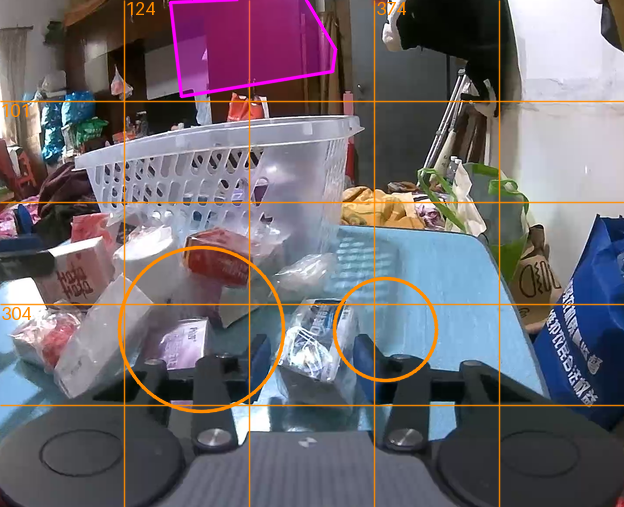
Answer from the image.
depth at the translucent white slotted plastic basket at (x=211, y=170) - 9.4 inches
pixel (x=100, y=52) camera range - 89.1 inches
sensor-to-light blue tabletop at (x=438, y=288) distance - 9.9 inches
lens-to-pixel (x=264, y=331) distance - 8.5 inches
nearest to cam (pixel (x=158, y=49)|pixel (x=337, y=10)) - pixel (x=337, y=10)
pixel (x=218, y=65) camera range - 85.9 inches
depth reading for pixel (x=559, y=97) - 24.0 inches
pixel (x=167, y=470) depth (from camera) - 1.7 inches
